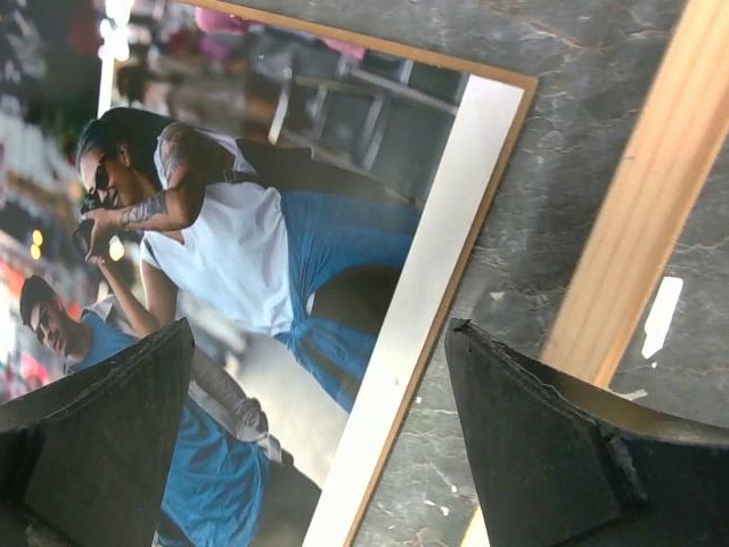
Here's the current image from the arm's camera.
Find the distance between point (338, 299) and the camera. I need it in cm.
About 18.5 cm.
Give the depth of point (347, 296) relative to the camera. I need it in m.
Approximately 0.183 m.
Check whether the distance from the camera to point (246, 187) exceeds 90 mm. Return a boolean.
True
